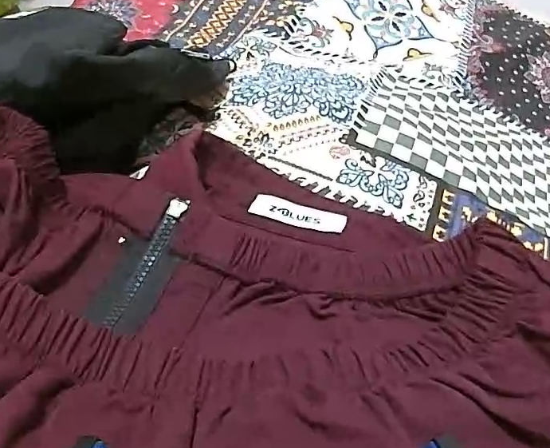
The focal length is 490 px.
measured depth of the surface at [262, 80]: 0.443 m
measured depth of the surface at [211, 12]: 0.579 m
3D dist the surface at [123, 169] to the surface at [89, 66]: 0.088 m
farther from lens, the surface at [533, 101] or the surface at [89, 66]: the surface at [533, 101]
